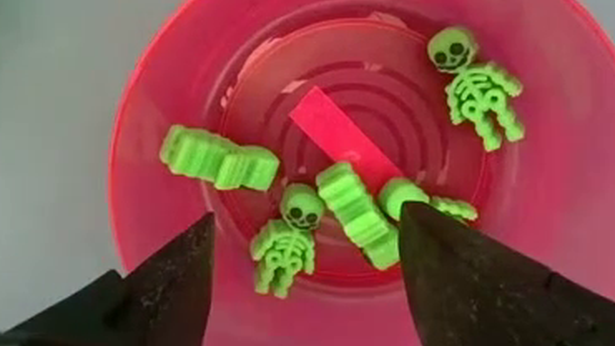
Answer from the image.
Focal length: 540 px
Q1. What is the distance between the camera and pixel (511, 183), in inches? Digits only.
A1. 6.1

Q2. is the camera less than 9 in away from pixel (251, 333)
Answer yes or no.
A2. yes

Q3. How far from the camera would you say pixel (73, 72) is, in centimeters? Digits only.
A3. 15.9

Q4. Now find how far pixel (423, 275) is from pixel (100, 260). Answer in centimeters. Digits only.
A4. 12.1

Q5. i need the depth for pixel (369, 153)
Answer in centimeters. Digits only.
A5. 16.1

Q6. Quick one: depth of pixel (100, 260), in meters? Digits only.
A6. 0.176

